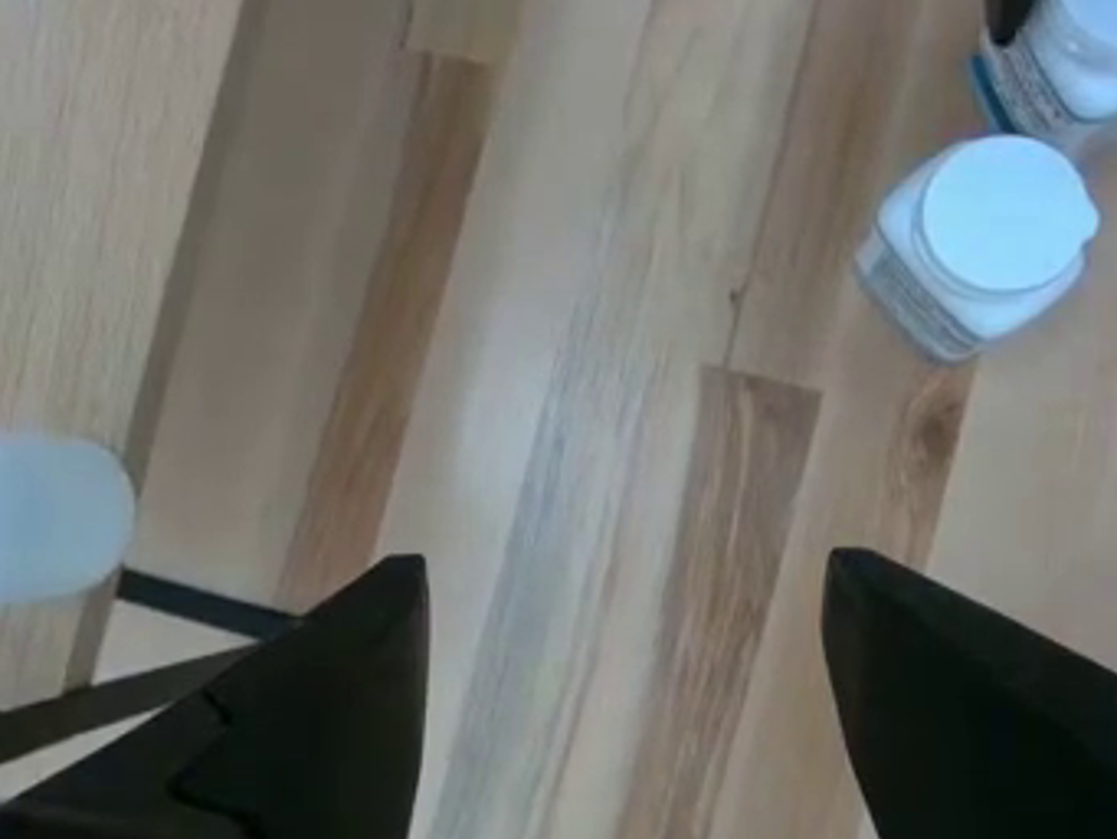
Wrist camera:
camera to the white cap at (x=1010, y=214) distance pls 26.1 cm
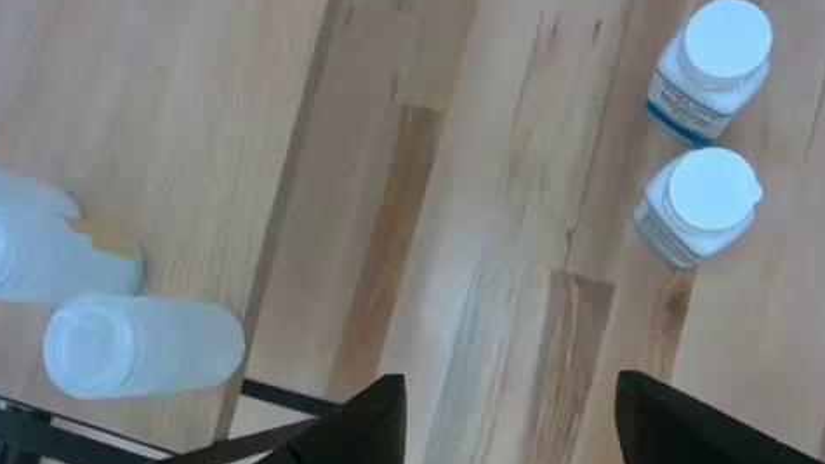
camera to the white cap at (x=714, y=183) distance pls 26.1 cm
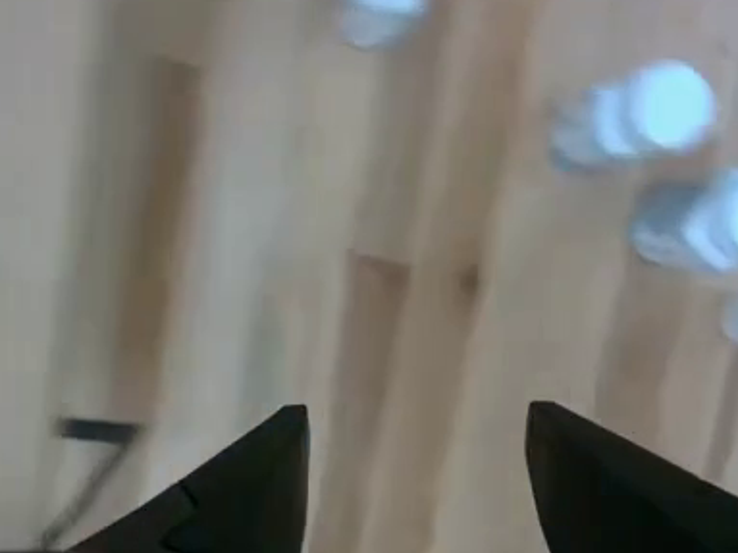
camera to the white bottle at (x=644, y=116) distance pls 29.0 cm
